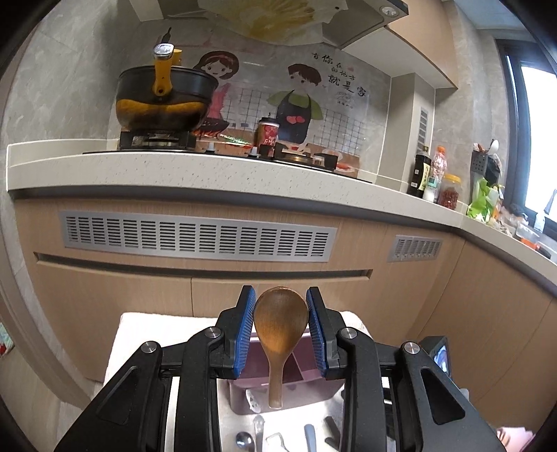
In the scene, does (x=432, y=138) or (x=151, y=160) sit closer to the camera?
(x=151, y=160)

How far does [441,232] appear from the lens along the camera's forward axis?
0.58m

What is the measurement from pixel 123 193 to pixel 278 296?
0.34 m

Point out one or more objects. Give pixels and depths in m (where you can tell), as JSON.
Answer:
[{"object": "wooden spoon", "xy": [280, 334], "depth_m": 0.112}, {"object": "purple caddy", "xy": [299, 365]}]

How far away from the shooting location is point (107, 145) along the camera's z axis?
650mm

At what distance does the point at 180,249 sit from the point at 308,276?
0.28 metres

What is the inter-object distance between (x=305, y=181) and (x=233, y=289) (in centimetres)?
25.9

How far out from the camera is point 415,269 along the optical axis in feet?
1.96

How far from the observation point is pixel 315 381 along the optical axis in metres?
0.23

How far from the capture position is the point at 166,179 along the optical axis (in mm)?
293

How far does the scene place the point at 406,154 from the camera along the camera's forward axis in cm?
87.4

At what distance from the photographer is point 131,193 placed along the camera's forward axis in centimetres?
30.1

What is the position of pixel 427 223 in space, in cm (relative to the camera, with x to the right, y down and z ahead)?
(45.1, -3.5, 53.8)

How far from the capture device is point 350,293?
1.744 feet

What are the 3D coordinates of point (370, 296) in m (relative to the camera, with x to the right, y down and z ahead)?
(0.267, 0.179, 0.565)

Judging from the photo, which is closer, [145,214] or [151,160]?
[151,160]

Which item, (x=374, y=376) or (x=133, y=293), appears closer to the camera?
(x=374, y=376)

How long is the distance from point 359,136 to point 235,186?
915 millimetres
